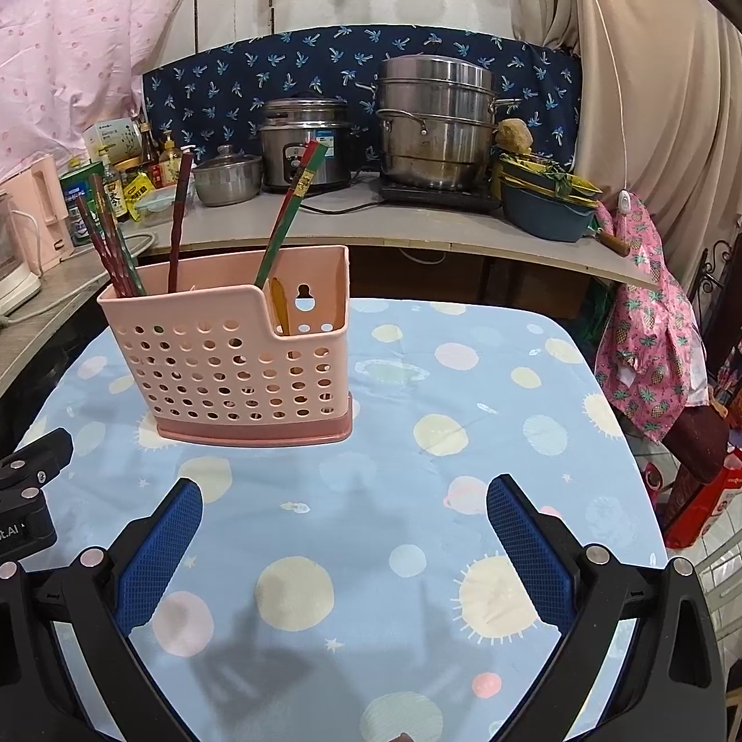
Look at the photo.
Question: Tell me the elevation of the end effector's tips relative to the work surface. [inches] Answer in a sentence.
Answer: I'd estimate 4.8 inches.

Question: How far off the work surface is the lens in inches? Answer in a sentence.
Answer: It's 9.4 inches up.

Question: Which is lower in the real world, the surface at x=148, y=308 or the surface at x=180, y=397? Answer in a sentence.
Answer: The surface at x=180, y=397 is lower.

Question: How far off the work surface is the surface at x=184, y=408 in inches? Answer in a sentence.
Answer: Its height is 1.5 inches.

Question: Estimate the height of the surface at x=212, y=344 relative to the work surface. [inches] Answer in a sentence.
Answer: Its height is 4.0 inches.

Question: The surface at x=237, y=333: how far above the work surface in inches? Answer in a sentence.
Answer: Its height is 4.4 inches.

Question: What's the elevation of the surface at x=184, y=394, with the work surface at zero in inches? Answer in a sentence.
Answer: It's 2.2 inches up.

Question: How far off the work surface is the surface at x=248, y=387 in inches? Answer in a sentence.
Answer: It's 2.4 inches up.

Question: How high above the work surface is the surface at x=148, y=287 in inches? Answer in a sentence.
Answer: Its height is 4.9 inches.

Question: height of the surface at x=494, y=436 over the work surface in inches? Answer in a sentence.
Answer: Its height is 0.0 inches.

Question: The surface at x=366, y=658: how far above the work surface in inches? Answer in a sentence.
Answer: It's 0.0 inches up.

